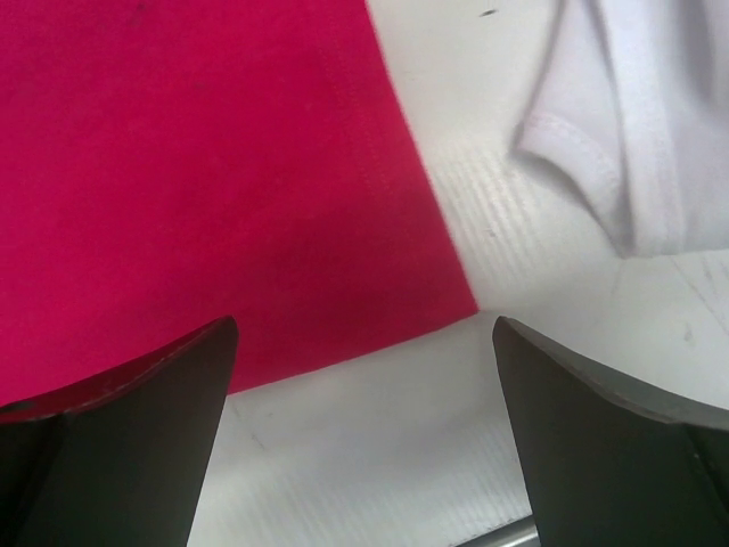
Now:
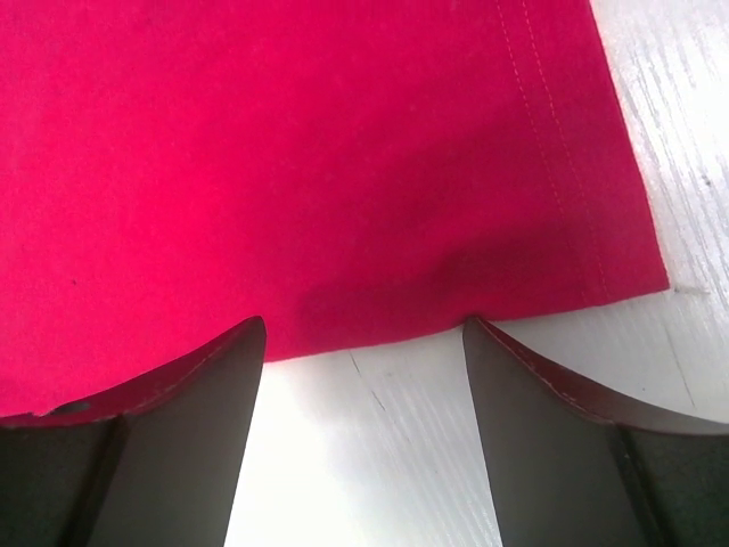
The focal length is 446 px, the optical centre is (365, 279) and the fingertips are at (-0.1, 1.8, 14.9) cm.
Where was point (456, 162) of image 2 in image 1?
[317, 226]
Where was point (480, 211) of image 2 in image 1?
[339, 264]
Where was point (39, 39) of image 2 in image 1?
out of view
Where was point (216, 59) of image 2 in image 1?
[91, 133]
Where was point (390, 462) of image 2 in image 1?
[274, 506]
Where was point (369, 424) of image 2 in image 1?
[252, 468]
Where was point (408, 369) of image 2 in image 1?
[286, 408]
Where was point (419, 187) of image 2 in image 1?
[286, 246]
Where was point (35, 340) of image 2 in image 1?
out of view
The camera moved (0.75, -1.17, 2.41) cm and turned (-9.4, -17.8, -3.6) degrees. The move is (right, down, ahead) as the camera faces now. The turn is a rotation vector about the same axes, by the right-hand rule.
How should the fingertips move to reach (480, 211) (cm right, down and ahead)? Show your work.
In image 1: (339, 264)
Lens distortion: small
With the camera's turn undone = (339, 264) rotated by (9.4, 17.8, 3.6) degrees = (485, 190)
Shift in y = 190 - 211 = -21 px
Pixels from centre = 190 - 279 = -89 px
Depth = (focal length × move down - pixels from centre × move ahead) / shift = (446 × (-1.17) - (-89) × 2.41) / (-21) = (-521.82 - (-214.49)) / (-21) = -307.33 / (-21) = 14.6 cm
Right of the camera = (x - centre x) × depth / focal length = (480 - 365) × 14.6 / 446 = 3.8 cm
Down from the camera = (y - centre y) × depth / focal length = (211 - 279) × 14.6 / 446 = -2.2 cm
From the fingertips = (right, down, depth) - fingertips = (3.8, -2.2, 14.6) - (-0.1, 1.8, 14.9) = (3.9, -4.0, -0.3) cm
Between the fingers? no
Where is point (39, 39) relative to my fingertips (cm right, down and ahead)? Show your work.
In image 1: out of view, so can't triangulate
Depth ≈ 19.6 cm
Right of the camera ≈ -14.5 cm
Down from the camera ≈ -10.7 cm
From the fingertips = (right, down, depth) - fingertips = (-14.5, -10.7, 19.6) - (-0.1, 1.8, 14.9) = (-14.4, -12.5, 4.7) cm
Between the fingers? no
